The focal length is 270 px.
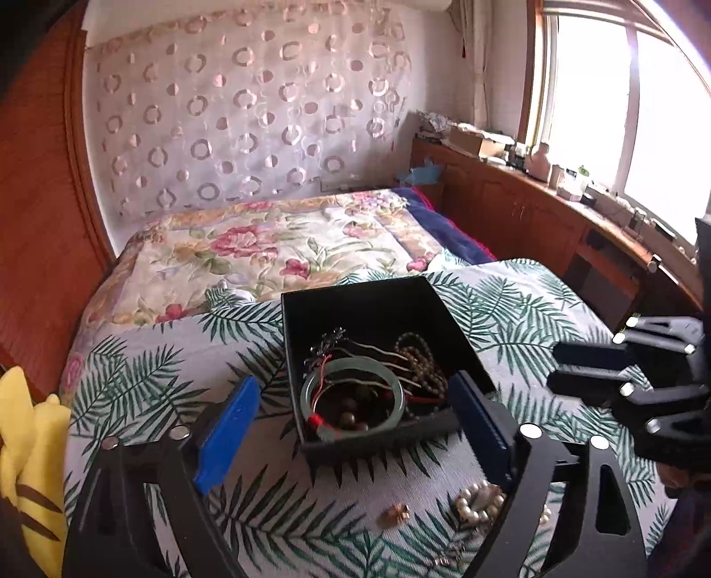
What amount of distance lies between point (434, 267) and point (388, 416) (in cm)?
71.2

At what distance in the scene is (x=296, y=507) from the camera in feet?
0.465

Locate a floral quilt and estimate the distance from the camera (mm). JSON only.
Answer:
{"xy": [275, 249], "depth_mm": 908}

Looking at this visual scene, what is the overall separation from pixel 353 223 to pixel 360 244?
0.187 meters

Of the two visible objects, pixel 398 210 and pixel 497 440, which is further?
pixel 398 210

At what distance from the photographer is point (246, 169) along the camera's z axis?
1641mm

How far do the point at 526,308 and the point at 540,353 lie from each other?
0.075 metres

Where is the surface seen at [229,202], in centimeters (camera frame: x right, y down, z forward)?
(-90.7, -73.0, 174.1)

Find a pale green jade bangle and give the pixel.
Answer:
(353, 403)

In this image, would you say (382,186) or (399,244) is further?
(382,186)

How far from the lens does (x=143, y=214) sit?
4.867 ft

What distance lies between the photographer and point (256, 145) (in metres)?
1.560

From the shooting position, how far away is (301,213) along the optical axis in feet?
3.790

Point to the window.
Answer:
(594, 104)

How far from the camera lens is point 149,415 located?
0.174 metres

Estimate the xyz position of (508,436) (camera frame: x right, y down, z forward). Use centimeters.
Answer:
(4.6, 4.0, 6.6)

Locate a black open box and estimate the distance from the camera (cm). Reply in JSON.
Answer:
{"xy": [373, 307], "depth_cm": 23.9}

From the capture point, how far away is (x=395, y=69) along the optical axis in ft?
4.736

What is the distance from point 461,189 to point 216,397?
5.942ft

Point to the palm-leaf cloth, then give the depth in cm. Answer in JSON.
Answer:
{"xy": [155, 377], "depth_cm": 20.4}

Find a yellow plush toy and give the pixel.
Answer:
[27, 444]

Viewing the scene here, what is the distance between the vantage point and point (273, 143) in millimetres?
1596

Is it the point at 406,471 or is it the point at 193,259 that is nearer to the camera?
the point at 406,471
